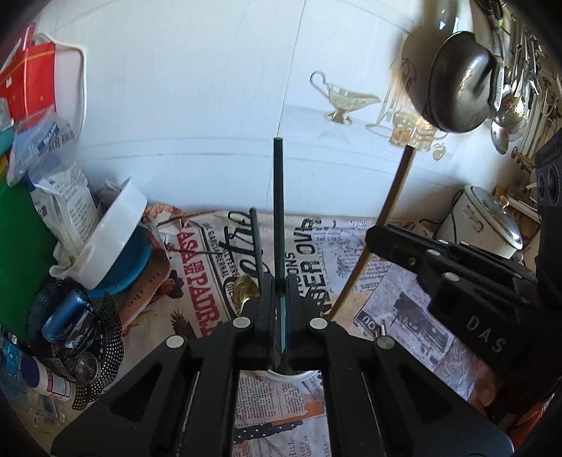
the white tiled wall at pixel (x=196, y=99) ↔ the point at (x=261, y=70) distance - 10.4 cm
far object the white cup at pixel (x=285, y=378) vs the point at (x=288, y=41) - the point at (x=288, y=41)
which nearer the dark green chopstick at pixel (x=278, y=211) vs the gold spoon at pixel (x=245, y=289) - the dark green chopstick
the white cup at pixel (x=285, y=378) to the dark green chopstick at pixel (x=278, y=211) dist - 17.6 cm
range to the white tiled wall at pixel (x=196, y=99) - 26.4 cm
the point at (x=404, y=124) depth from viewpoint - 33.7 cm
